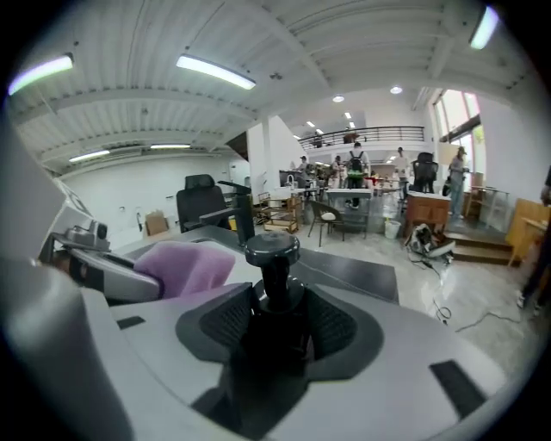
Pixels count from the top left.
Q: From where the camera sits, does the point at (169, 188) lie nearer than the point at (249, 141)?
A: no
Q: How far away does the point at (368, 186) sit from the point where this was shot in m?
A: 3.04 metres
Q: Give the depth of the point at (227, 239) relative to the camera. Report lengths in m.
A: 0.46 metres
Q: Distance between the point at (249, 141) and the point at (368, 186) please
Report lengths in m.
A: 3.59 metres
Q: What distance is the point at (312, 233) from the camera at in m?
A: 2.36 metres
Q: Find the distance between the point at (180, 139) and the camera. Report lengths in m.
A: 3.06 metres
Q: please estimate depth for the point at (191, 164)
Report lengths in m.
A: 4.48 metres
